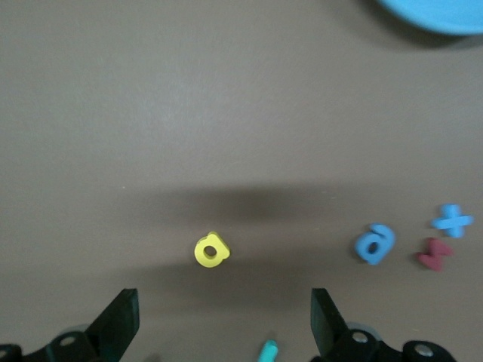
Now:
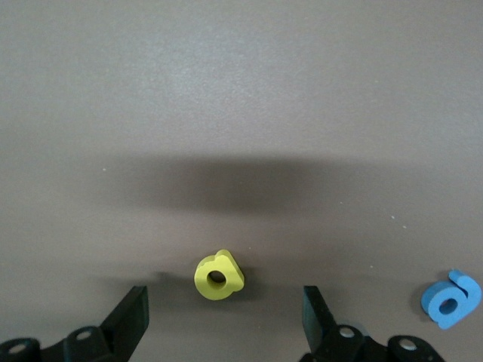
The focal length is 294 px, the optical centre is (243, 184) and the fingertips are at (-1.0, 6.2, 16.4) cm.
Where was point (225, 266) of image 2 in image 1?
[215, 242]
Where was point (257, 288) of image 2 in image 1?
[240, 255]
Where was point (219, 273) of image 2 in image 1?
[212, 247]
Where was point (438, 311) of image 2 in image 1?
[366, 253]
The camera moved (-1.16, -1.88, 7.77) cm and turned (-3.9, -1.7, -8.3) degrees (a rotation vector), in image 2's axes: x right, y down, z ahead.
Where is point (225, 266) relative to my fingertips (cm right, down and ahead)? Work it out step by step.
Same point in image 1: (215, 242)
Lens distortion: small
With the camera's turn undone = (215, 242) rotated by (3.9, 1.7, 8.3) degrees = (217, 217)
Disparity in y = 217 − 266 = -49 px
Pixels from centre = 217 − 184 = 33 px
Depth = (focal length × move down − pixels from centre × move ahead) ÷ disparity = (294 × (-1.88) − 33 × 7.77) ÷ (-49) = (-552.72 − 256.41) ÷ (-49) = -809.13 ÷ (-49) = 16.5 cm
Right of the camera = (x − centre x) × depth ÷ focal length = (225 − 243) × 16.5 ÷ 294 = -1.0 cm
Down from the camera = (y − centre y) × depth ÷ focal length = (266 − 184) × 16.5 ÷ 294 = 4.6 cm
Offset = (right, down, depth) − fingertips = (-1.0, 4.6, 16.5) − (-1.0, 6.2, 16.4) = (0.0, -1.6, 0.1) cm
Would closing now pinch that exact spot? maybe
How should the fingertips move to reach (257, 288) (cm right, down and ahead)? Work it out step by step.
Same point in image 1: (240, 255)
Lens distortion: small
With the camera's turn undone = (240, 255) rotated by (3.9, 1.7, 8.3) degrees = (240, 234)
Disparity in y = 234 − 288 = -54 px
Pixels from centre = 234 − 184 = 50 px
Depth = (focal length × move down − pixels from centre × move ahead) ÷ disparity = (294 × (-1.88) − 50 × 7.77) ÷ (-54) = (-552.72 − 388.5) ÷ (-54) = -941.22 ÷ (-54) = 17.4 cm
Right of the camera = (x − centre x) × depth ÷ focal length = (257 − 243) × 17.4 ÷ 294 = 0.8 cm
Down from the camera = (y − centre y) × depth ÷ focal length = (288 − 184) × 17.4 ÷ 294 = 6.2 cm
Offset = (right, down, depth) − fingertips = (0.8, 6.2, 17.4) − (-1.0, 6.2, 16.4) = (1.8, 0.0, 1.0) cm
Would closing now pinch that exact spot? maybe
